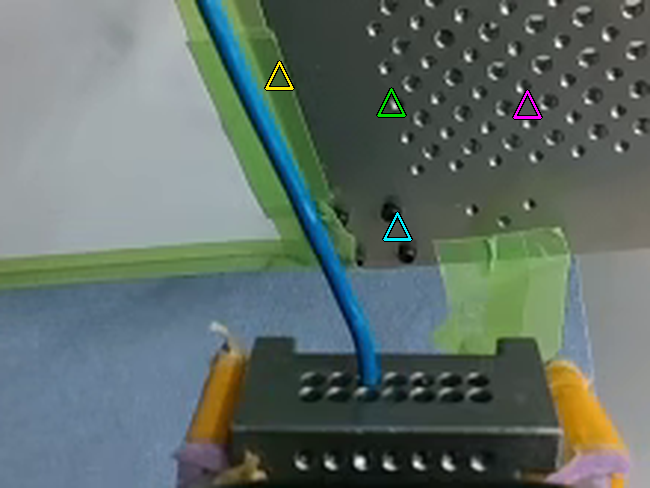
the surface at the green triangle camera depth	17in.
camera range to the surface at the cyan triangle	19in.
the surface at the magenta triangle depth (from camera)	16in.
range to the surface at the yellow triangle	17in.
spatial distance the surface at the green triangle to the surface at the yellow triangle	2in.
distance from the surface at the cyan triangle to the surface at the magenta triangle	4in.
